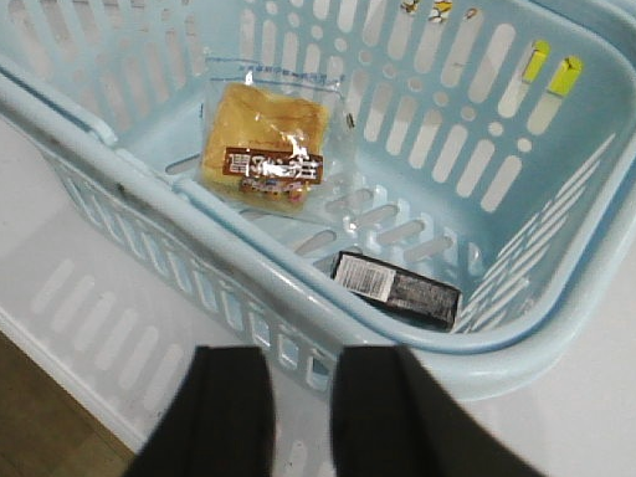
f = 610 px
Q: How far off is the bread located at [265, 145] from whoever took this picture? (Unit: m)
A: About 0.392 m
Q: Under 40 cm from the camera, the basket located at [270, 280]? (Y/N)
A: Y
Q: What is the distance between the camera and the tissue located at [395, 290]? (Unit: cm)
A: About 34.9 cm
